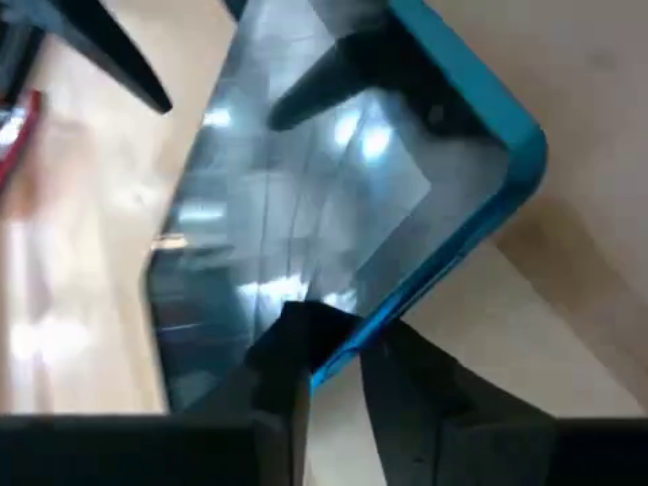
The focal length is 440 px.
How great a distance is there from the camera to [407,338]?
86mm

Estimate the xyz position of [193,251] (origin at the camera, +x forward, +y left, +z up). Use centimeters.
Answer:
(16.0, 4.9, -0.3)

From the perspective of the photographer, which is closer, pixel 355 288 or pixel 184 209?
pixel 355 288

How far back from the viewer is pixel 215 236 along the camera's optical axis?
0.151 meters

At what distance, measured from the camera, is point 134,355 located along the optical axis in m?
0.278

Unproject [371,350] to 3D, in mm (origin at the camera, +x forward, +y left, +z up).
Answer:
(91, -10, -22)

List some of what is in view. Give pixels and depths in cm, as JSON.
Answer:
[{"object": "flat glossy dark slab", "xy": [307, 189], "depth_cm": 11.8}]

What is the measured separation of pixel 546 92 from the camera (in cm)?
14.2

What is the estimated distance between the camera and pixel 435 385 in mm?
67

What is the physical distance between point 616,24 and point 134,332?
288 millimetres

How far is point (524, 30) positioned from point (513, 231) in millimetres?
70

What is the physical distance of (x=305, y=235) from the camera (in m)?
0.117

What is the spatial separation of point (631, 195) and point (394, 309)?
77 millimetres

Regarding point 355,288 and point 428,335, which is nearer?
point 355,288

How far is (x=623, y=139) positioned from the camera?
0.409ft

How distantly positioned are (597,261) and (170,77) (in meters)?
0.291

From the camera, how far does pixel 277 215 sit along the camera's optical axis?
0.127 m

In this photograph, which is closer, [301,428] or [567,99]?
[301,428]
